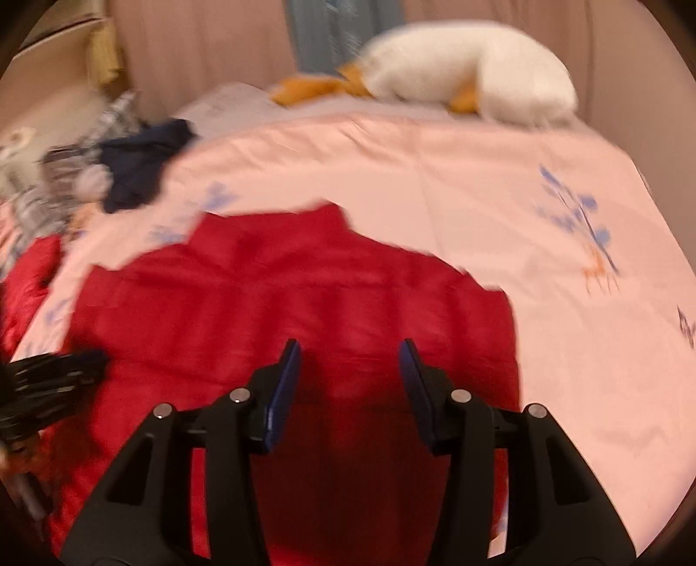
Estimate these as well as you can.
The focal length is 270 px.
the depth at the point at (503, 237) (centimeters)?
About 24.3 centimeters
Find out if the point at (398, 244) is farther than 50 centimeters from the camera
No
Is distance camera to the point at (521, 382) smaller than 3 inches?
No
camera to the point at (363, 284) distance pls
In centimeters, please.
About 19.1 centimeters
